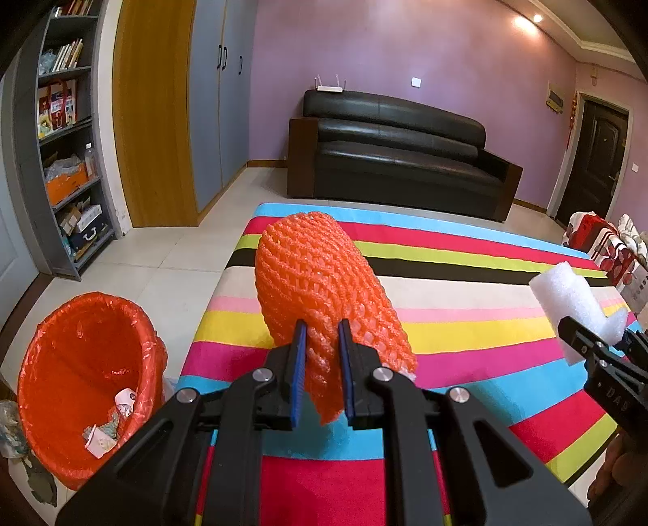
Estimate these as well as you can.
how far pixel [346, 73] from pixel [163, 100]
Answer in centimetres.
They're about 158.1 cm apart.
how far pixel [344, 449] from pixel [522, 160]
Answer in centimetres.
They're about 330.5 cm apart.
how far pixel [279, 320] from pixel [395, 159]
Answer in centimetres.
They're about 161.5 cm apart.
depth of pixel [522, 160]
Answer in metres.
2.033 m.
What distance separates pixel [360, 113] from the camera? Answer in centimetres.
Roughly 174.9 cm from the viewpoint.
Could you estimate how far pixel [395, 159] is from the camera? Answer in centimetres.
Its depth is about 147.8 cm.
